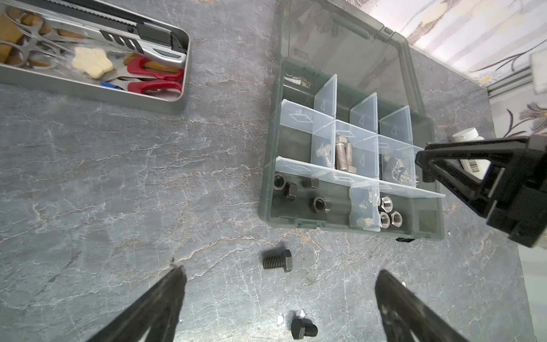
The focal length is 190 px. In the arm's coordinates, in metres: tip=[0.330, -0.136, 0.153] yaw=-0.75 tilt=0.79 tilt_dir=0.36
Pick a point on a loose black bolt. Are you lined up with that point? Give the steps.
Loose black bolt: at (277, 260)
Going straight down, the gripper lands at: (229, 242)
Offset right in the picture ≈ 0.054 m
Offset up in the picture ≈ -0.020 m
Picture right, in the arm's axes = (cos(yaw), sin(yaw)) = (cos(-0.75), sin(-0.75)) = (0.732, -0.682)
Picture up, in the arm's axes = (-sin(yaw), cos(yaw)) = (0.682, 0.732)
Move = offset right · picture right + offset up · picture up = 0.054 · (0.732, -0.682) + (-0.020) · (0.682, 0.732) = (0.026, -0.051) m
Target = tip + move = (0.330, -0.136) + (0.026, -0.051) = (0.356, -0.187) m
Length of the move = √(0.026² + (-0.051)²) = 0.057 m
Lined up (within 0.02 m)? 0.057 ≥ 0.02, so no
